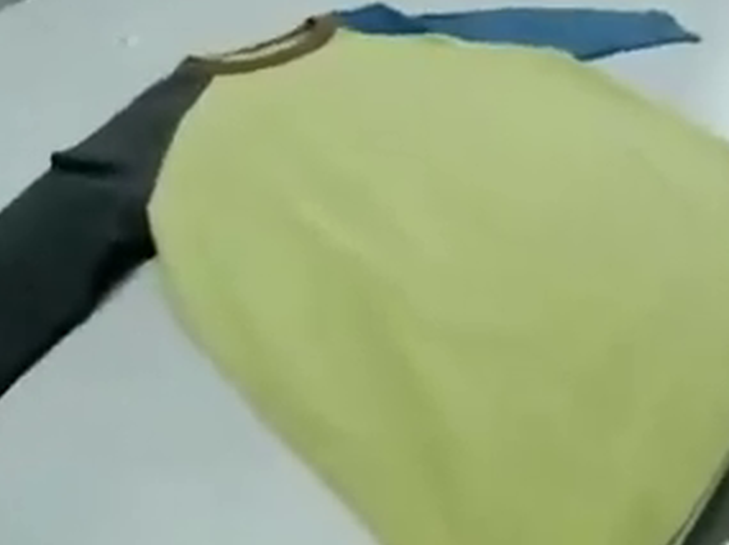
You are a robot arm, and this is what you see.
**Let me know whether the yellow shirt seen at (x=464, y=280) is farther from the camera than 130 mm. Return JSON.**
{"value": true}

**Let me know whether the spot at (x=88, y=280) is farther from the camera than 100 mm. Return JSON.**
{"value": true}

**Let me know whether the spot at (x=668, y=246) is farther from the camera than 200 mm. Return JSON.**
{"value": true}

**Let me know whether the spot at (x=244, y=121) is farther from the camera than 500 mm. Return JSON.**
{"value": false}

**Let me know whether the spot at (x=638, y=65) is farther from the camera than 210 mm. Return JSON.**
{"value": true}

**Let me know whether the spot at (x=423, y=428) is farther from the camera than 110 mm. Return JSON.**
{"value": true}

